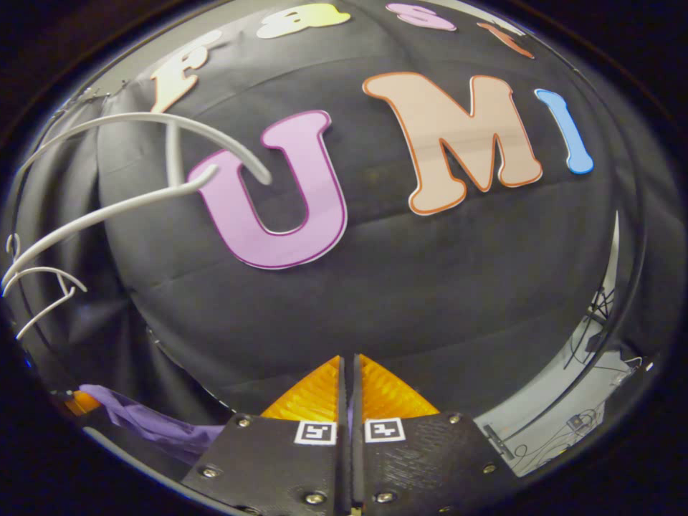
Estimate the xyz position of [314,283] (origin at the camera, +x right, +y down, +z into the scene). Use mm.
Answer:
(-54, 53, 415)

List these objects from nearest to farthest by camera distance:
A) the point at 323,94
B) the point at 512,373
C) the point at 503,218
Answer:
the point at 323,94, the point at 503,218, the point at 512,373

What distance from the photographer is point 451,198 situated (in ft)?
1.154

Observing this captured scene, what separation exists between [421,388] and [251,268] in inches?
21.88

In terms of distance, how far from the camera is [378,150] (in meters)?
0.333

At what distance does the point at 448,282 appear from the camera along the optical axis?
41.1cm

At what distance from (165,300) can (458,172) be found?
2.223 feet

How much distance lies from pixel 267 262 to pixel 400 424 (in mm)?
384

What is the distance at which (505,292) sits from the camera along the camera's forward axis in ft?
1.367

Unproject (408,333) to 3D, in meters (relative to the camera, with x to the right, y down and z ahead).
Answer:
(0.136, 0.181, 0.449)

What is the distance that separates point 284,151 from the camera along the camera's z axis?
339 mm

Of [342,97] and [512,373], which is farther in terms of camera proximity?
[512,373]

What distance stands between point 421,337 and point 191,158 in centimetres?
64.4

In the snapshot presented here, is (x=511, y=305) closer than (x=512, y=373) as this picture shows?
Yes

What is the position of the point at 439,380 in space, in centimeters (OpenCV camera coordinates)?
(26.1, 37.9, 50.4)

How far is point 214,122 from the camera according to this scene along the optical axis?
0.319 meters

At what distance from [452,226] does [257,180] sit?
1.176 ft

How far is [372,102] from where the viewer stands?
303 mm

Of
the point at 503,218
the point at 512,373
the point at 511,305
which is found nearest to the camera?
the point at 503,218

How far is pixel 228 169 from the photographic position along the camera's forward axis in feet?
1.152

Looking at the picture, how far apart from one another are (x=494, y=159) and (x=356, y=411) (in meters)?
0.460

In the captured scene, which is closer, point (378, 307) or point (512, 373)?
point (378, 307)

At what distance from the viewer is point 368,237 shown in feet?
1.266
